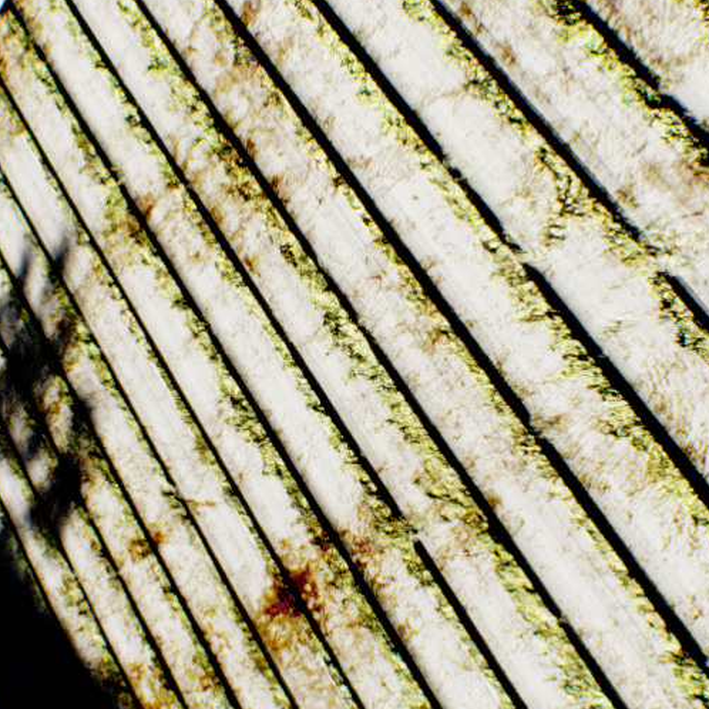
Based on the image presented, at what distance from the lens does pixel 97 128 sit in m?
1.94

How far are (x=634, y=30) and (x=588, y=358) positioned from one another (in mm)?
856

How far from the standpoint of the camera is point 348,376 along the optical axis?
1.54 m

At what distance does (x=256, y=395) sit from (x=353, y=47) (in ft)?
3.93

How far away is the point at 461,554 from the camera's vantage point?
1398 millimetres

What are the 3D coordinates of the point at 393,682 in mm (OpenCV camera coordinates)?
(130, 1105, 1454)

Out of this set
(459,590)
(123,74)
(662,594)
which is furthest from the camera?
(123,74)

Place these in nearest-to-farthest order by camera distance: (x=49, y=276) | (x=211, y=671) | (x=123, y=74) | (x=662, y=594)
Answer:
(x=662, y=594) → (x=211, y=671) → (x=123, y=74) → (x=49, y=276)

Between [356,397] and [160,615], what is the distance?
1278mm

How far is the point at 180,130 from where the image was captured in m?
1.79

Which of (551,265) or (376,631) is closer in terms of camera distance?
(551,265)

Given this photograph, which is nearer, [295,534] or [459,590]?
[459,590]

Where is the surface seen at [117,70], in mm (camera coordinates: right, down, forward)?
(-972, -1149, 1904)

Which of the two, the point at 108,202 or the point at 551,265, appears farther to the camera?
the point at 108,202

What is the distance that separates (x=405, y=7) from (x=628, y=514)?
164 centimetres

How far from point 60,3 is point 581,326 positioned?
248 centimetres

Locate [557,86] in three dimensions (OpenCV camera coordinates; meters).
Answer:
(0.56, -0.73, 1.36)

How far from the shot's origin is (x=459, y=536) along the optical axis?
1.40 m

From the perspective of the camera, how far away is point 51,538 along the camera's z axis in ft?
6.57

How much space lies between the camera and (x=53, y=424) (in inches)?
79.0

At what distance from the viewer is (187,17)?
70.5 inches

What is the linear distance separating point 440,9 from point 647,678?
2011mm

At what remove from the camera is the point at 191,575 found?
1.73 m
